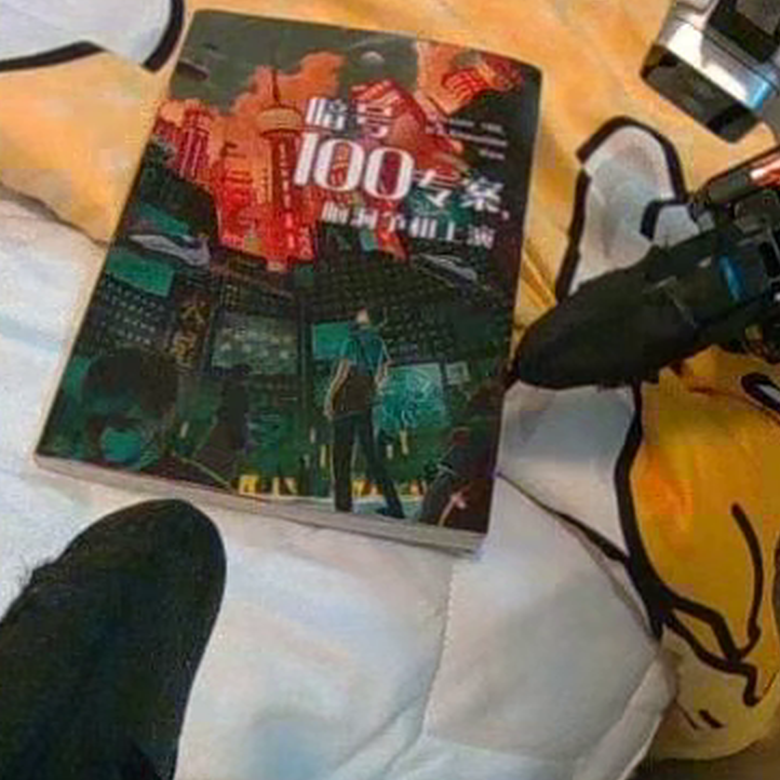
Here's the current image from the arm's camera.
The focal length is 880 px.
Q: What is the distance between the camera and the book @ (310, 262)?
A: ~297 millimeters
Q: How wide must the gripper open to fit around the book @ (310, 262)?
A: ~138 millimeters
